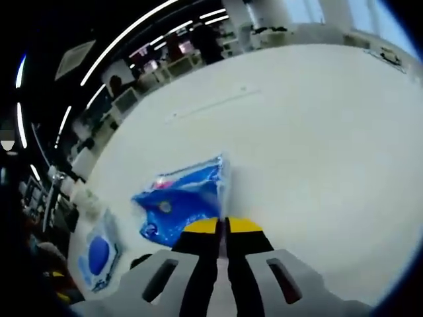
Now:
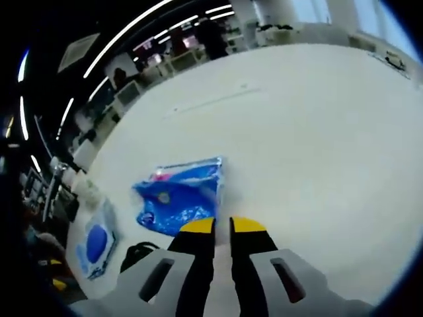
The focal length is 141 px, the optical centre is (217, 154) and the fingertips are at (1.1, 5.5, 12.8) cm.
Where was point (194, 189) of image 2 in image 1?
[194, 194]
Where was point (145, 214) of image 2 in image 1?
[148, 226]
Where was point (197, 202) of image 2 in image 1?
[199, 209]
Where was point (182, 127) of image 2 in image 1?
[183, 132]
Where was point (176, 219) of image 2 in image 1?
[179, 230]
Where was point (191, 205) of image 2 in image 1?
[193, 212]
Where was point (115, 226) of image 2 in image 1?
[118, 237]
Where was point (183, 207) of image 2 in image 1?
[185, 216]
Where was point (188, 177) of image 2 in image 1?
[187, 183]
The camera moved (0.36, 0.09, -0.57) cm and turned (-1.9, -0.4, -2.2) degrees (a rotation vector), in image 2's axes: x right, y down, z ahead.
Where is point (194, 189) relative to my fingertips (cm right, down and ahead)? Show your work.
Match in image 1: (194, 194)
Lens distortion: small
With the camera's turn undone = (194, 194) rotated by (1.9, 0.4, 2.2) degrees = (194, 188)
Shift in y = 188 - 189 = -1 px, too small to triangulate
Estimated depth ~ 14.6 cm
Right of the camera = (x - centre x) * depth / focal length = (194 - 217) * 14.6 / 141 = -2.4 cm
Down from the camera = (y - centre y) * depth / focal length = (189 - 154) * 14.6 / 141 = 3.6 cm
From the fingertips = (right, down, depth) - fingertips = (-2.4, 3.6, 14.6) - (1.1, 5.5, 12.8) = (-3.5, -1.9, 1.8) cm
If I closed now, would that point be between the fingertips? no
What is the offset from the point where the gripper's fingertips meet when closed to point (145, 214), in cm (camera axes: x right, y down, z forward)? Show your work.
Match in image 1: (148, 226)
Lens distortion: too large to triangulate
Estimated depth ~ 16.4 cm
Right of the camera ~ -10.1 cm
Down from the camera ~ 8.4 cm
From the fingertips = (right, down, depth) - fingertips = (-10.1, 8.4, 16.4) - (1.1, 5.5, 12.8) = (-11.2, 2.9, 3.6) cm
If I closed now, would that point be between the fingertips? no
